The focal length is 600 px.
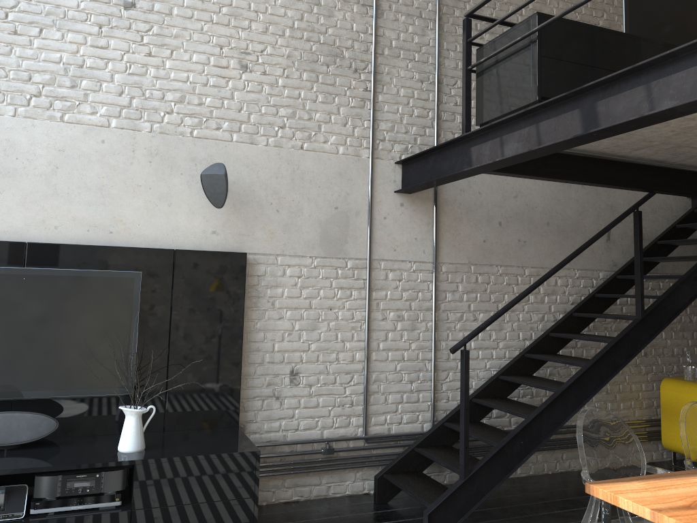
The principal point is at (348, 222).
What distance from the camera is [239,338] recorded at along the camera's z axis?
4.09 metres

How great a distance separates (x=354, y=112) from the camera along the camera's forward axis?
4.67m

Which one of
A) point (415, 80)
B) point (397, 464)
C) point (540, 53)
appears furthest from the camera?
point (415, 80)

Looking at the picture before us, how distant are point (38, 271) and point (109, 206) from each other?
596 millimetres

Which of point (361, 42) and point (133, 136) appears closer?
point (133, 136)

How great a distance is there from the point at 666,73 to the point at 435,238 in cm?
248

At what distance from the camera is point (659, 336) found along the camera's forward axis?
565 cm

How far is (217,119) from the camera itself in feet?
14.0

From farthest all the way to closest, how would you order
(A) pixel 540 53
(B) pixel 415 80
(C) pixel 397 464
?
1. (B) pixel 415 80
2. (C) pixel 397 464
3. (A) pixel 540 53

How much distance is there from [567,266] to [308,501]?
292 cm

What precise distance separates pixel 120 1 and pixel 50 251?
1742 millimetres

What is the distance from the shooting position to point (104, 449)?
3.42 m

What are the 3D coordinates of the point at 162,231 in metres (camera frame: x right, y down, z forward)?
(-1.25, 0.06, 4.05)

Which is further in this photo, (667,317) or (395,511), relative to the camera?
(667,317)

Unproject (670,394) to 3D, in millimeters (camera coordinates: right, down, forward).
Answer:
(2859, 1528, 5344)

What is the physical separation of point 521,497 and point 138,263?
322 centimetres

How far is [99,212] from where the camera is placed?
3.92 m

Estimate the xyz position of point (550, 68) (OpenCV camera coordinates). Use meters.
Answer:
(1.13, -0.86, 3.39)

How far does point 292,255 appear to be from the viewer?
14.4 ft

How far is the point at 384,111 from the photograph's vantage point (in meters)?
4.78

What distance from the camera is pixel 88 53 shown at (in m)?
3.98

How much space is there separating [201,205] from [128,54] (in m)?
1.13
